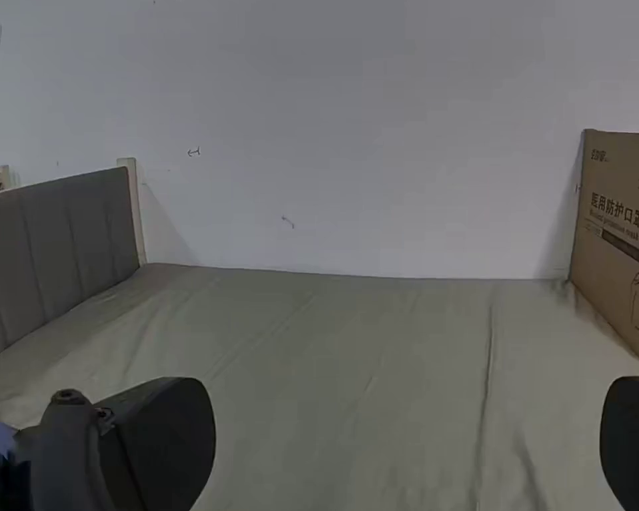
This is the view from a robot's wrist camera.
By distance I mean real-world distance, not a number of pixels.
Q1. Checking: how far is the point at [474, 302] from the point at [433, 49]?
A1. ~737 mm.

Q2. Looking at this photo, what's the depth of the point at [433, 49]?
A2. ~947 mm.

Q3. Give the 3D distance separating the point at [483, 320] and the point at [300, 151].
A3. ~721 mm.

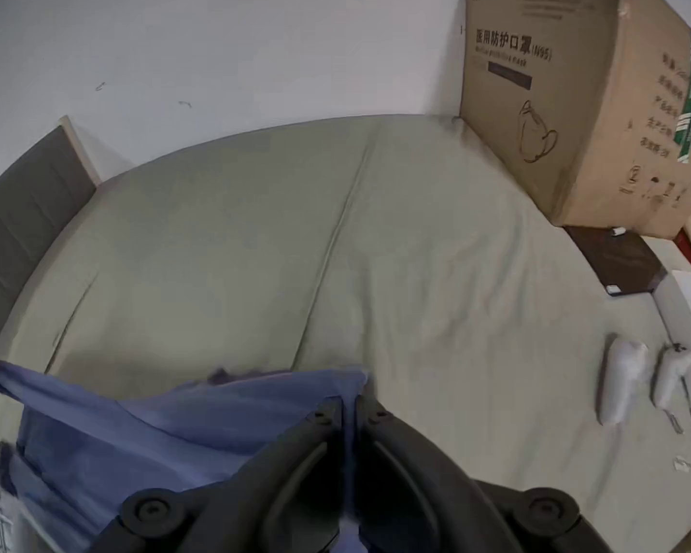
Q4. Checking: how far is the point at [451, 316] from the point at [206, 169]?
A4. ~698 mm.

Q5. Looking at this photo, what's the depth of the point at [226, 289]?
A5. ~365 mm.

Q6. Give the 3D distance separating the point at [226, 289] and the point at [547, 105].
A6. ~636 mm.

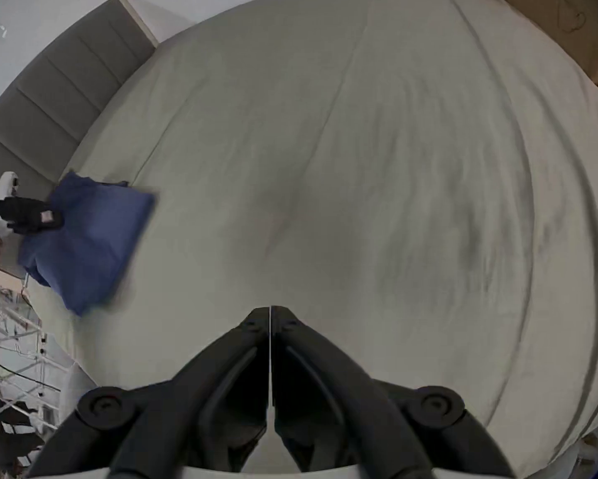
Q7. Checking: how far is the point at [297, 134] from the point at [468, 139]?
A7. ~182 mm.

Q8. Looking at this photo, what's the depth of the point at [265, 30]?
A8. ~384 mm.

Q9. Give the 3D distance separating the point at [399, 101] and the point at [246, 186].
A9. ~195 mm.

